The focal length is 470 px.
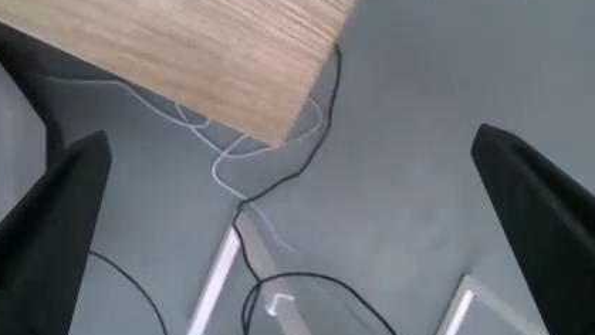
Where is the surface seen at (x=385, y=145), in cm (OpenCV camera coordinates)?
(21.3, -5.4, 116.9)

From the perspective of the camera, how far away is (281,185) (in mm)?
1101

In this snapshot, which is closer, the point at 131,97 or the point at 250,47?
the point at 250,47

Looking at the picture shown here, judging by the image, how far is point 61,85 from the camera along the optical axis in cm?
89.0

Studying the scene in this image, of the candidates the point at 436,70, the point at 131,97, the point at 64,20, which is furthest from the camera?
the point at 436,70

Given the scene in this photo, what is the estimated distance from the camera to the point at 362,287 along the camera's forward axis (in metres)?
1.255

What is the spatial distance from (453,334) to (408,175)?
523 mm

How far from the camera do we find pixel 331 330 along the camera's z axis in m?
1.272

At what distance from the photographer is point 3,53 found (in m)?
0.833

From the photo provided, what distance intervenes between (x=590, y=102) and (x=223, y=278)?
108.9cm

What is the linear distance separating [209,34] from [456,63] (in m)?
1.037

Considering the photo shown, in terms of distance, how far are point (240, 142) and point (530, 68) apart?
771 mm

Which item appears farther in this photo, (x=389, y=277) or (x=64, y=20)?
(x=389, y=277)

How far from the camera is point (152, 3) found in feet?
0.770

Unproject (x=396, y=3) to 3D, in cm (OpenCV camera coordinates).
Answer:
(22.3, -37.3, 108.3)

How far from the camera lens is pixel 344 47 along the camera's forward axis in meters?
1.070

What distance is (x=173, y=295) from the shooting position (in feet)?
3.614

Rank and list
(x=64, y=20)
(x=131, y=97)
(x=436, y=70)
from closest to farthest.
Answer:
(x=64, y=20)
(x=131, y=97)
(x=436, y=70)

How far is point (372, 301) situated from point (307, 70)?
1106mm

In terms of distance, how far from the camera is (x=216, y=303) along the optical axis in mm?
1144

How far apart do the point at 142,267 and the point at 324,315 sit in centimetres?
50.0

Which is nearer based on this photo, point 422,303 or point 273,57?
point 273,57

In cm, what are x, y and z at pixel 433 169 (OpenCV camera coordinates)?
(34.6, 0.6, 123.6)
